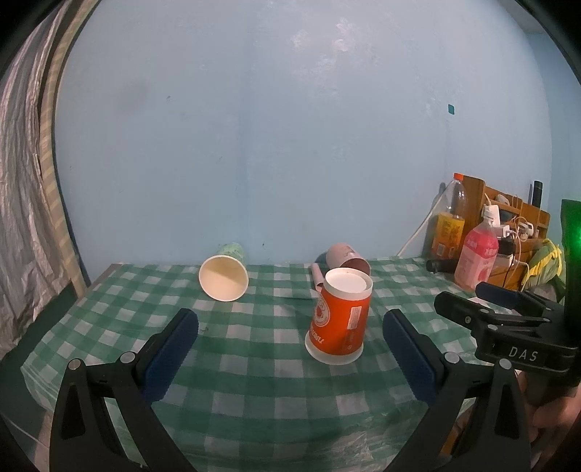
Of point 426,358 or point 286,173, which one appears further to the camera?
point 286,173

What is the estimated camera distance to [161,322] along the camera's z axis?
301 mm

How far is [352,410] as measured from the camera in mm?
192

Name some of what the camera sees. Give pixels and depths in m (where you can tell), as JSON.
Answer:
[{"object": "orange cup", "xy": [340, 320], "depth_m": 0.243}, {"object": "pink drink bottle", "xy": [476, 254], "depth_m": 0.376}, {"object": "green paper cup", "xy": [224, 274], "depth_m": 0.398}, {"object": "green checked tablecloth", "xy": [254, 370], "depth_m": 0.245}, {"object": "curtain", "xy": [25, 203]}, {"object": "pink mug", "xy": [347, 260]}]

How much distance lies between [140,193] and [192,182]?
0.134 metres

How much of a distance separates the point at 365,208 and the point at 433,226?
25.6 centimetres

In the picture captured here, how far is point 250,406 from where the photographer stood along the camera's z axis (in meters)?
0.195

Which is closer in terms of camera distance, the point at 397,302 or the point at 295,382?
the point at 295,382

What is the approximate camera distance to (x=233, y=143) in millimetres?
421

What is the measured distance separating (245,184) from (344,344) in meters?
0.364

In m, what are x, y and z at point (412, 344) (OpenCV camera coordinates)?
(0.049, 0.040, 0.073)

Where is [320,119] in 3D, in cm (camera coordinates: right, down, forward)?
(6.8, -27.0, 42.7)

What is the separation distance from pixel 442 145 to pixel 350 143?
31.0 cm

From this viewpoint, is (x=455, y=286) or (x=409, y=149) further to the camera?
(x=409, y=149)

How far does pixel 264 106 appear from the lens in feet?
1.313

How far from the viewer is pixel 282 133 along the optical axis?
0.429 metres

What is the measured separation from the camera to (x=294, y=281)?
457 millimetres

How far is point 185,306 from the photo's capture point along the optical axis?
348 mm
